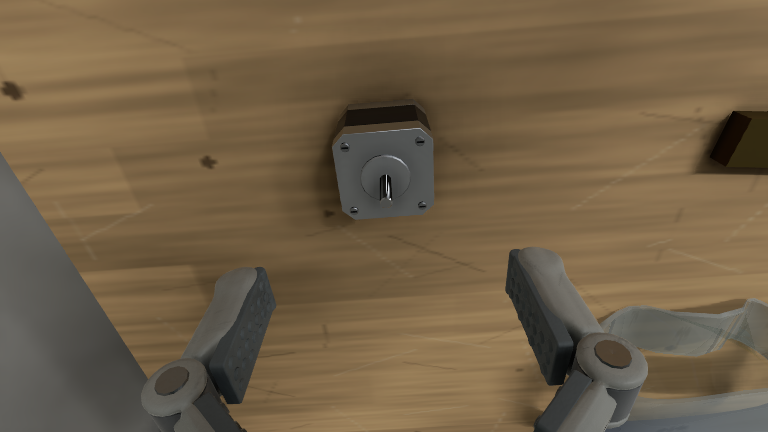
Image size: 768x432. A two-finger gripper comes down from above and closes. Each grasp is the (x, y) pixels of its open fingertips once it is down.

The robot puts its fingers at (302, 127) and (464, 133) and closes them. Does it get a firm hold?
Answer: Yes

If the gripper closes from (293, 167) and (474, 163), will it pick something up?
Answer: Yes

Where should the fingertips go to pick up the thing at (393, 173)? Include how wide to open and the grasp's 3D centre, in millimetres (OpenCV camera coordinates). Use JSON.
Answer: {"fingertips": [[313, 172], [455, 164]], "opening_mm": 64, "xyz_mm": [0, -21, 179]}

